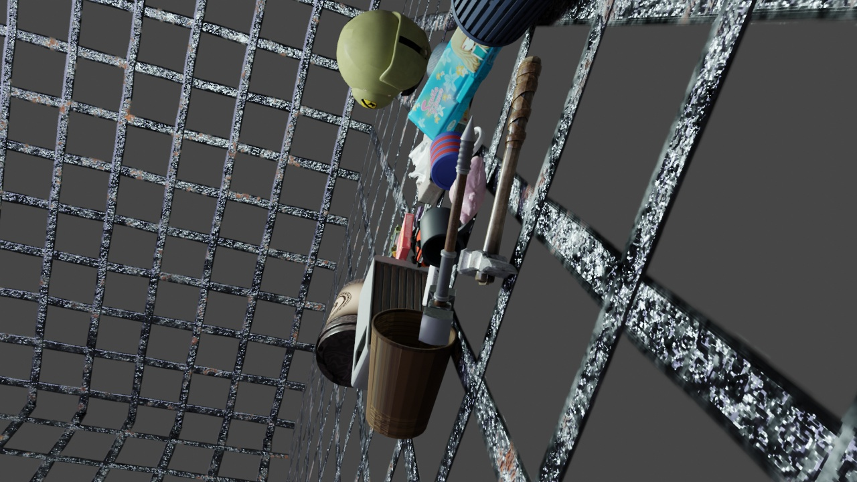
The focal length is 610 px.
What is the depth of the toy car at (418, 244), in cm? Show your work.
Edge pixels: (419, 223), (425, 266)
True size ~ 8.5 cm
Apparent size = sqrt((425 - 419)**2 + (266 - 223)**2) = 43 px
Depth = focal length * true size / apparent size = 610 * 8.5 / 43 = 120.6 cm
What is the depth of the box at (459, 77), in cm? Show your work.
Edge pixels: (473, 41), (428, 138)
True size ~ 19.5 cm
Apparent size = sqrt((473 - 428)**2 + (138 - 41)**2) = 107 px
Depth = focal length * true size / apparent size = 610 * 19.5 / 107 = 111.2 cm
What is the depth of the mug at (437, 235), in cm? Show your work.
Edge pixels: (436, 206), (436, 268)
True size ~ 10.2 cm
Apparent size = 268 - 206 = 62 px
Depth = focal length * true size / apparent size = 610 * 10.2 / 62 = 100.4 cm
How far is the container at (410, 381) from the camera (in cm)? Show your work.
Edge pixels: (415, 310), (403, 439)
True size ~ 20.5 cm
Apparent size = sqrt((415 - 403)**2 + (439 - 310)**2) = 130 px
Depth = focal length * true size / apparent size = 610 * 20.5 / 130 = 96.2 cm
